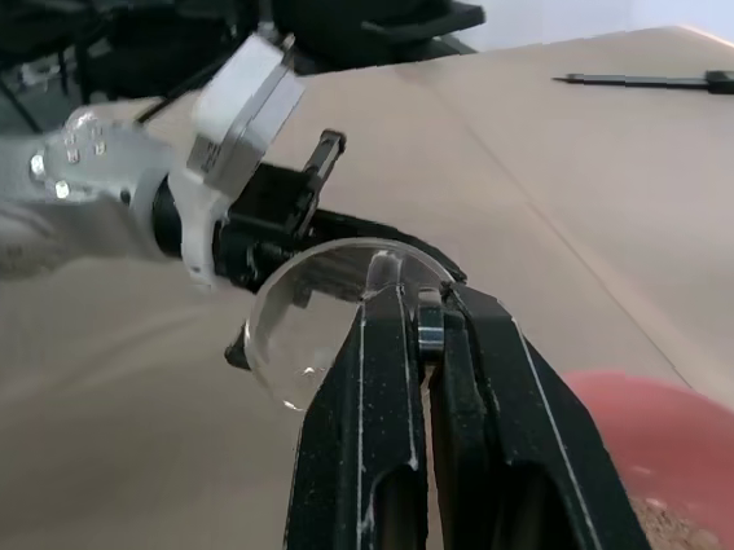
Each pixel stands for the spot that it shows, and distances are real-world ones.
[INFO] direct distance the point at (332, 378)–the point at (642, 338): 11.0 in
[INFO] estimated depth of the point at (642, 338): 11.6 in
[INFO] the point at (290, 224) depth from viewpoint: 8.3 in
